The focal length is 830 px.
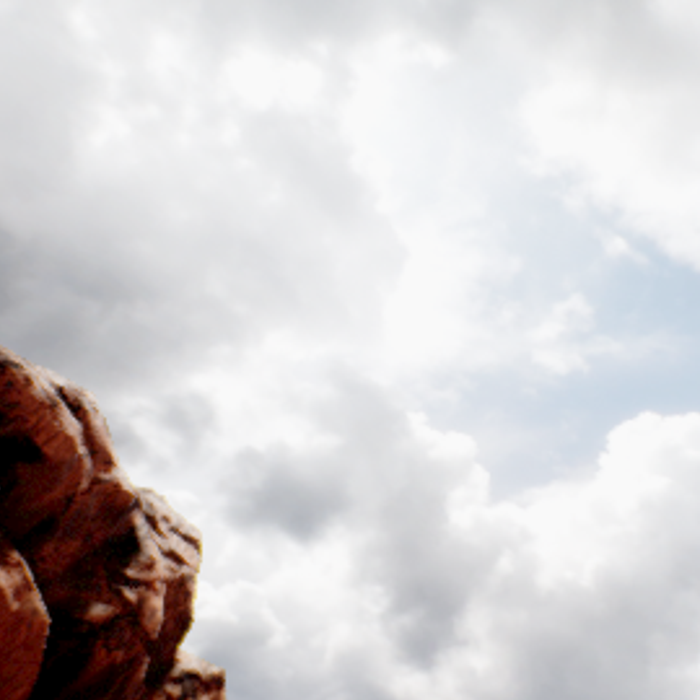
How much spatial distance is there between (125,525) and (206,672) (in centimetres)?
421

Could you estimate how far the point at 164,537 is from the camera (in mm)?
18892

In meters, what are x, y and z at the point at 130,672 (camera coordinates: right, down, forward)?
(-3.88, 5.95, 15.37)

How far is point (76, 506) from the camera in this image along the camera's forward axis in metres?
14.3

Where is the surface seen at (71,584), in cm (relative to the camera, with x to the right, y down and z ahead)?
(-469, 412, 1473)

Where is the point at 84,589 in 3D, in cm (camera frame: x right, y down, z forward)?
(-452, 425, 1488)

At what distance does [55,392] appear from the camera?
13.5 m

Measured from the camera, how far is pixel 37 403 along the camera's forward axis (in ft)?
41.8

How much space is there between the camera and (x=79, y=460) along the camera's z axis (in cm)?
1368

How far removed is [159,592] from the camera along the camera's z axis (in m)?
16.6

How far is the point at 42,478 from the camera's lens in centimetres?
1299

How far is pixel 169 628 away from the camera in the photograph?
1768cm

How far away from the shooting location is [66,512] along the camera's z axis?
1389 centimetres
